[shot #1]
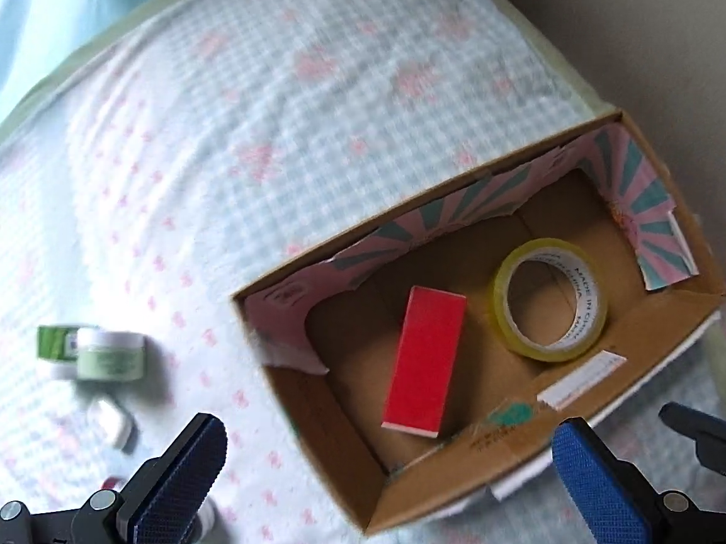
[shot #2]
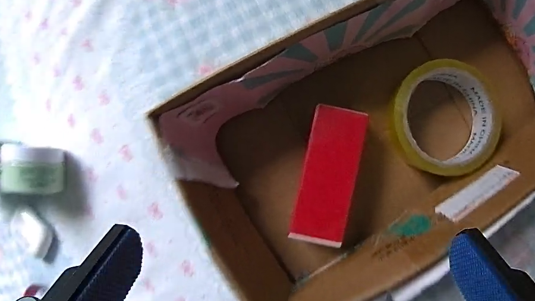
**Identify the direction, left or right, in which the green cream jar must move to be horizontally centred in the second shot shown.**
Right.

